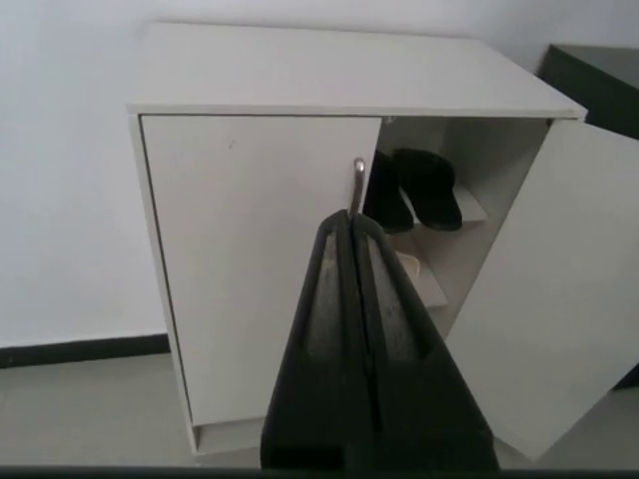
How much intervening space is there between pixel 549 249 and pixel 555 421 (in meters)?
0.324

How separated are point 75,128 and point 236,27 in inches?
11.23

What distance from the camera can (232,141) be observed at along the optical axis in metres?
0.419

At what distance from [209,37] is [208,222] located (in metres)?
0.249

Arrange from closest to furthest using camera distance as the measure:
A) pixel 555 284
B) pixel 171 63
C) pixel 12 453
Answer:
pixel 171 63, pixel 555 284, pixel 12 453

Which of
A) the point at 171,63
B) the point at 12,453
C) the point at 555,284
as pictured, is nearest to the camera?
the point at 171,63

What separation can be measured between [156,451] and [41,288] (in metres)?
0.392

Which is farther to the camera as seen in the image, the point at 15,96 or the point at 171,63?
the point at 15,96

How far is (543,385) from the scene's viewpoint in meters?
0.692

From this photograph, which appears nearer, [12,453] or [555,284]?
[555,284]

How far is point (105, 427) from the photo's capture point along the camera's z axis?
0.877 meters

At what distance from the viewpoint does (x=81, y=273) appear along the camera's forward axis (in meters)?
0.820

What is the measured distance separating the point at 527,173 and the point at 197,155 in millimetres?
413

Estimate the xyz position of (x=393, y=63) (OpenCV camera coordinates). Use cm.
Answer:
(9.1, -21.8, 54.1)

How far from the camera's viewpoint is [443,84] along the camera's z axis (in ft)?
1.648

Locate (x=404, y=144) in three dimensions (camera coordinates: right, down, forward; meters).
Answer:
(0.150, -0.170, 0.784)

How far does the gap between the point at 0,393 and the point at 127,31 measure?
2.607 feet

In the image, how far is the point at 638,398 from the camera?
1194mm

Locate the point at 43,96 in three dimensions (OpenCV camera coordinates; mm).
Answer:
(-392, -203, 613)

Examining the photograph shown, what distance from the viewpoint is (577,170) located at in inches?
20.39

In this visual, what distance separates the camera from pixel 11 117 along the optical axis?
0.622 m

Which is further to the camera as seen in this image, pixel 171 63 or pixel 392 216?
pixel 392 216

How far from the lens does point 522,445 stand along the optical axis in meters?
0.790
